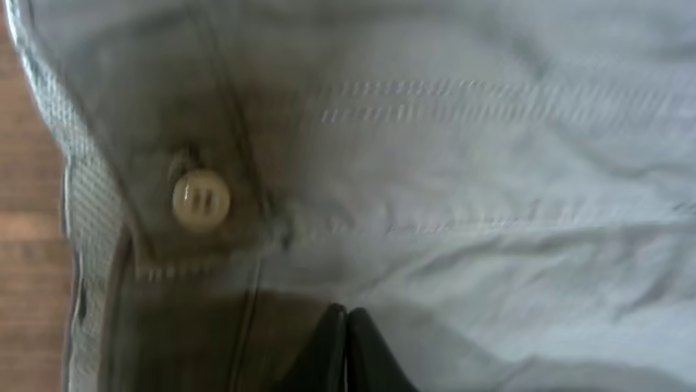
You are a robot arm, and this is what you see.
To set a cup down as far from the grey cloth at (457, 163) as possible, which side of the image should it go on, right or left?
Left.
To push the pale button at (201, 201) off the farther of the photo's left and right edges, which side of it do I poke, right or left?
Left.
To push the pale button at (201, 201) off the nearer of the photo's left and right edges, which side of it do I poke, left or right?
Right.
